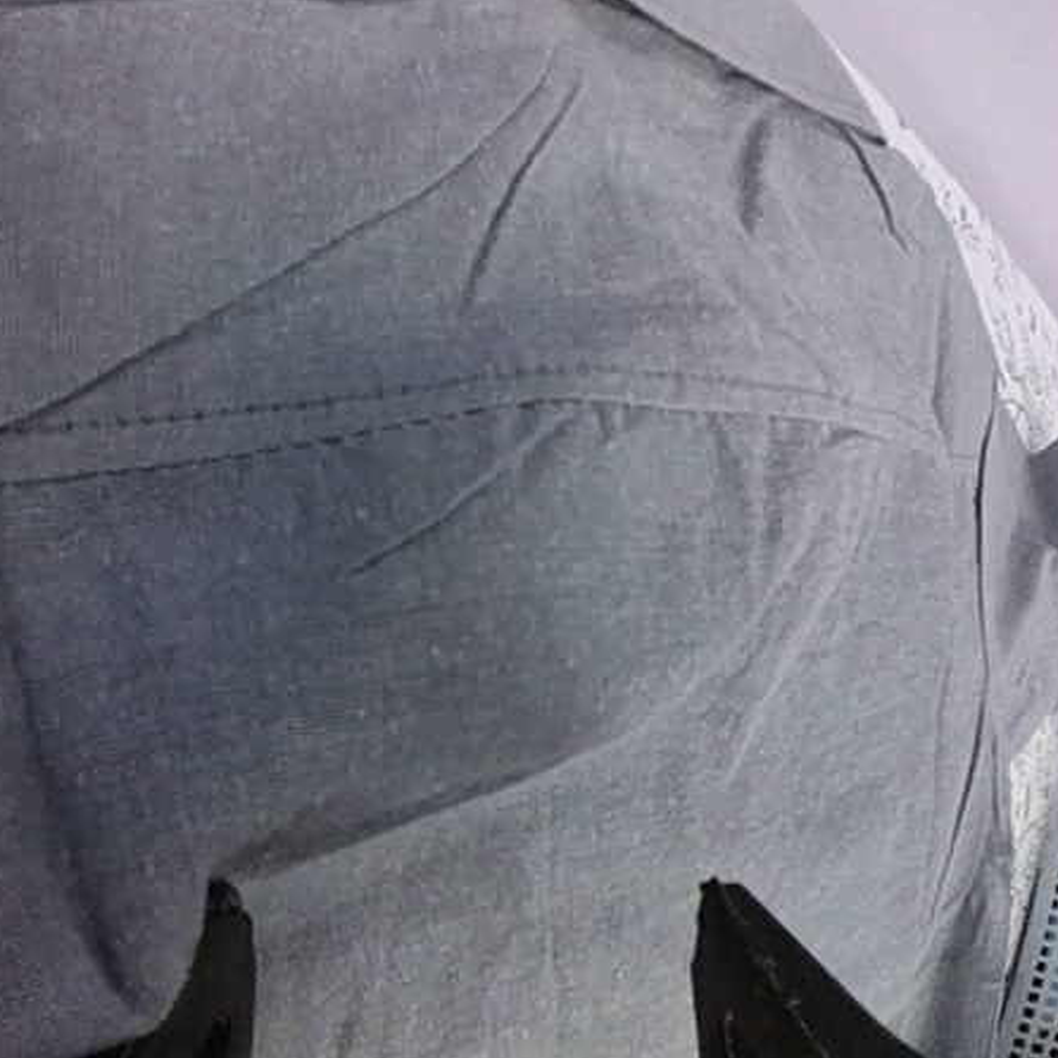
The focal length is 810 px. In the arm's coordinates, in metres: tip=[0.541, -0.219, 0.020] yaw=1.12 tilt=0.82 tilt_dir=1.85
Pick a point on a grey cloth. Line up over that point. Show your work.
Grey cloth: at (353, 441)
Spot straight below the gripper: (381, 874)
Error right in the image ≈ -0.003 m
Error up in the image ≈ 0.063 m
Image right, in the arm's axes = (cos(yaw), sin(yaw)) = (cos(1.12), sin(1.12)) = (0.436, 0.900)
Image up, in the arm's axes = (-sin(yaw), cos(yaw)) = (-0.900, 0.436)
Move = error right * image right + error up * image up = -0.003 * (0.436, 0.900) + 0.063 * (-0.900, 0.436) = (-0.058, 0.025) m
Target = tip + move = (0.541, -0.219) + (-0.058, 0.025) = (0.483, -0.194) m
Length of the move = sqrt((-0.058)^2 + 0.025^2) = 0.063 m
Lined up before moving (within 0.02 m)? 0.063 >= 0.02, so no
